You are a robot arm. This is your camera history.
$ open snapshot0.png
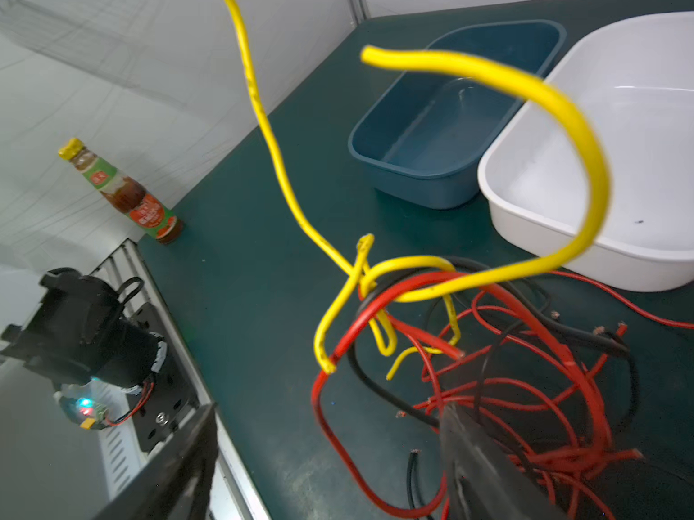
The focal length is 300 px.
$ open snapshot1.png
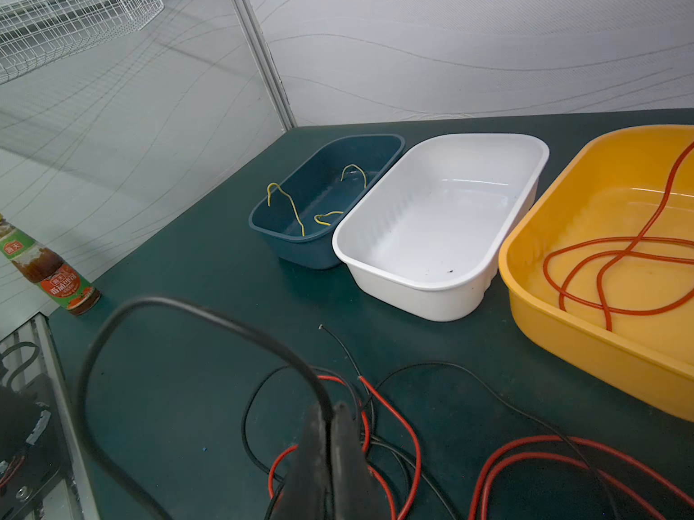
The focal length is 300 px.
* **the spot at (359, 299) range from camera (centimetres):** 35
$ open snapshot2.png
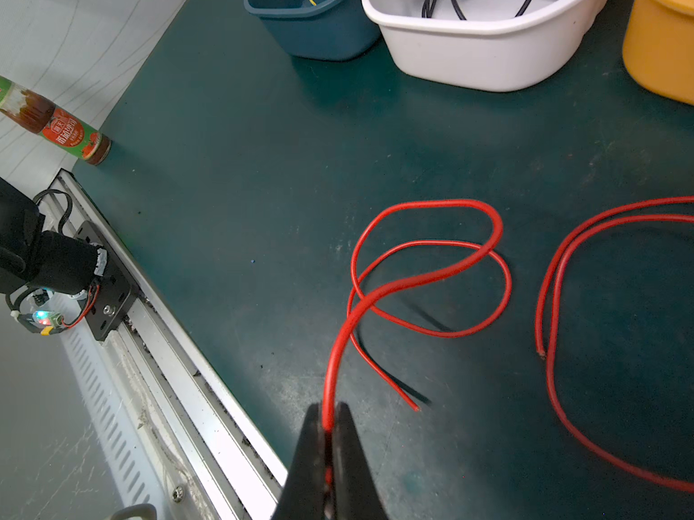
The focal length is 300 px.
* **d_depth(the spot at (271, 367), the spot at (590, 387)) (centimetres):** 8
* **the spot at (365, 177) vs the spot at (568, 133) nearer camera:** spot at (568, 133)
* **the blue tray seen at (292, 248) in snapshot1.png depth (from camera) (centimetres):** 38
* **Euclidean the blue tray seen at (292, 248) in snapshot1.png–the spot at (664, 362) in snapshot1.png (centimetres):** 32
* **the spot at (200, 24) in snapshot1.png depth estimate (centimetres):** 67
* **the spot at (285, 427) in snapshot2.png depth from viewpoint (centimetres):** 22
